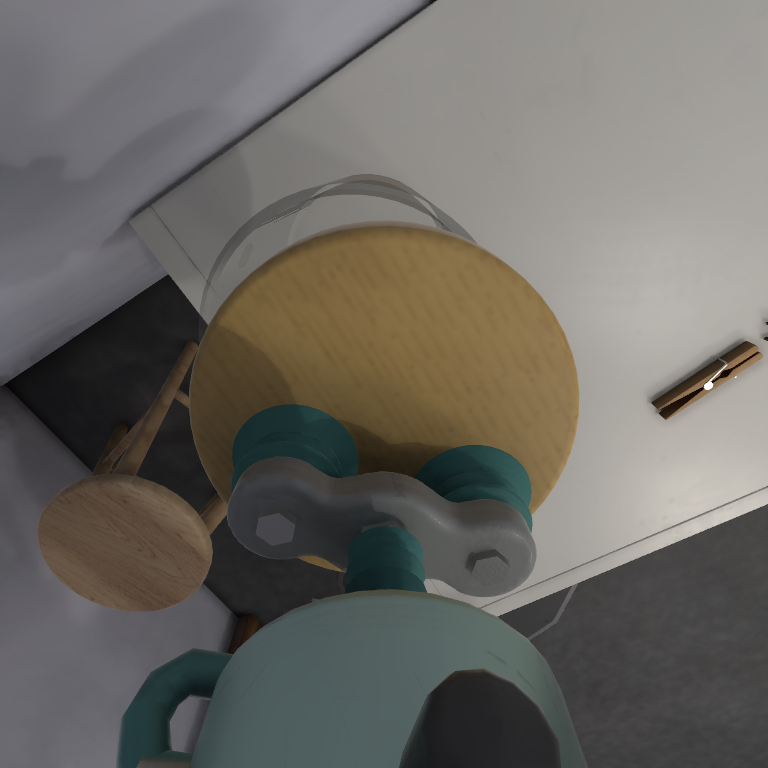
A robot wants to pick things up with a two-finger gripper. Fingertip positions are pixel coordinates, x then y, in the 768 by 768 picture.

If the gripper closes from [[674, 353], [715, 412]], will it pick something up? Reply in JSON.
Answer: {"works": true}

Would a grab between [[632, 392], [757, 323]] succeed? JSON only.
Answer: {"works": false, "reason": "slips"}

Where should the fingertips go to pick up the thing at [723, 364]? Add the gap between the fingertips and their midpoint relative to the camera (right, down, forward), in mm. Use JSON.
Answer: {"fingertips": [[691, 361], [713, 396]], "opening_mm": 35, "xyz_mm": [220, -3, 341]}

